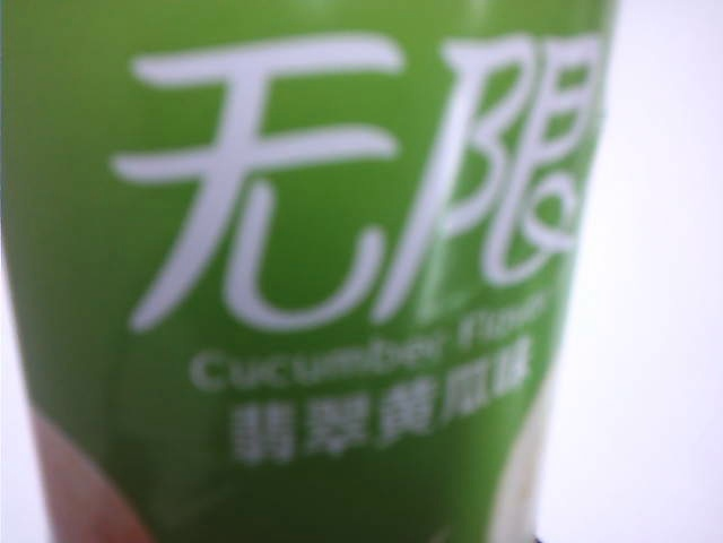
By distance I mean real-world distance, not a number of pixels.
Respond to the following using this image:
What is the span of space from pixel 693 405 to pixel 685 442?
1.7 centimetres

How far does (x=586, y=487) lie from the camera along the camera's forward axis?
21.8 cm

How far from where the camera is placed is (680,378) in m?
0.215

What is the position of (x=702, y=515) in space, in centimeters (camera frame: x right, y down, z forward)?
(14.4, 10.5, 22.3)

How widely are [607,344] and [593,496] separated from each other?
66 mm

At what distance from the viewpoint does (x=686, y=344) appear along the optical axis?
21.3 centimetres

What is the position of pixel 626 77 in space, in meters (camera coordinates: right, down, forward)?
(0.099, -0.076, 0.201)

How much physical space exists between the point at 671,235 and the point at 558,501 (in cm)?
12.0

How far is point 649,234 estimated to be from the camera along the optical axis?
20.8 centimetres

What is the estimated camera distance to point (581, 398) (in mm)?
214

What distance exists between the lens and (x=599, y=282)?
0.686ft

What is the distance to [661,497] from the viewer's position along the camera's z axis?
0.221 m

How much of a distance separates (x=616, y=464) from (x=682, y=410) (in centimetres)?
3.6

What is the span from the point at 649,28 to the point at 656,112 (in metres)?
0.032

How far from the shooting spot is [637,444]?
217 millimetres

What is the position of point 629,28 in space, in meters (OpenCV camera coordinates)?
(0.100, -0.094, 0.199)

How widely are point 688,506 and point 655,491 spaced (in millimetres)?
17

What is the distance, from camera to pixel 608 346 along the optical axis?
0.695ft
